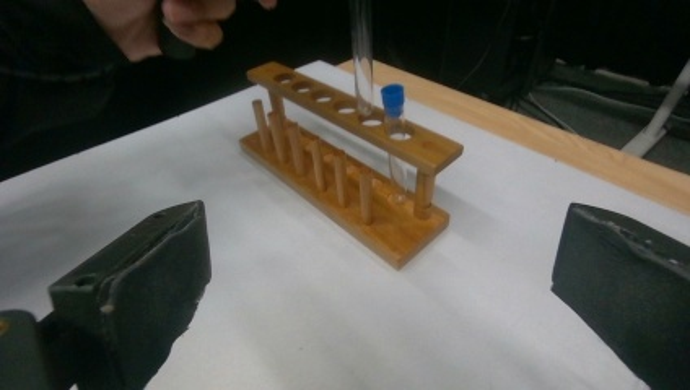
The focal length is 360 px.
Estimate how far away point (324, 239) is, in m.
0.308
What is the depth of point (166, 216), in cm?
8.0
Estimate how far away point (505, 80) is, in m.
1.563
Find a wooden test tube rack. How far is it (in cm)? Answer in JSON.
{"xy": [344, 187], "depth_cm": 30.1}
